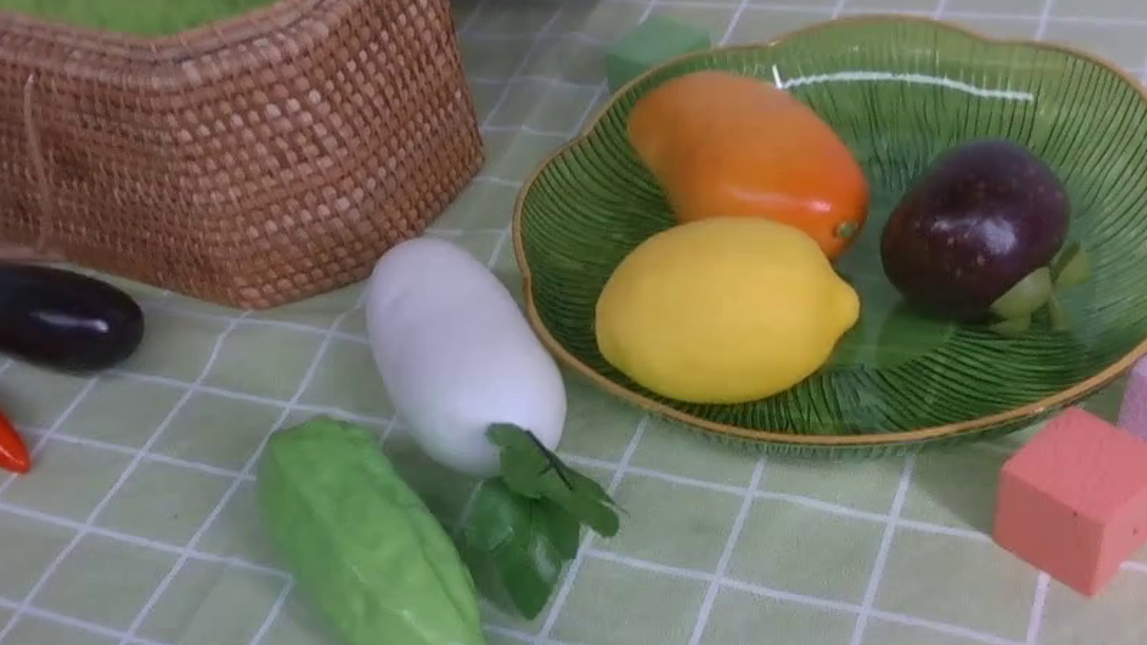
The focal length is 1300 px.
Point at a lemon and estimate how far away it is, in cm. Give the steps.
Pixel: (727, 307)
Edge pixels: (595, 310), (859, 310)
Apparent span = 859 - 595 = 264 px
Physical span ~ 9.0 cm
Depth = focal length * physical span / apparent span = 1300 * 9.0 / 264 = 44.3 cm
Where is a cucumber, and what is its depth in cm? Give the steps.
Pixel: (364, 543)
Edge pixels: (322, 612), (439, 523)
Apparent span = sqrt((439 - 322)**2 + (612 - 523)**2) = 147 px
Physical span ~ 4.7 cm
Depth = focal length * physical span / apparent span = 1300 * 4.7 / 147 = 41.6 cm
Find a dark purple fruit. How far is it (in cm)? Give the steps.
Pixel: (52, 317)
Edge pixels: (7, 354), (25, 264)
Apparent span = sqrt((25 - 7)**2 + (354 - 264)**2) = 92 px
Physical span ~ 3.8 cm
Depth = focal length * physical span / apparent span = 1300 * 3.8 / 92 = 53.7 cm
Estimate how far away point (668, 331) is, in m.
0.433
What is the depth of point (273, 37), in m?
0.471
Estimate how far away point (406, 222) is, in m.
0.560
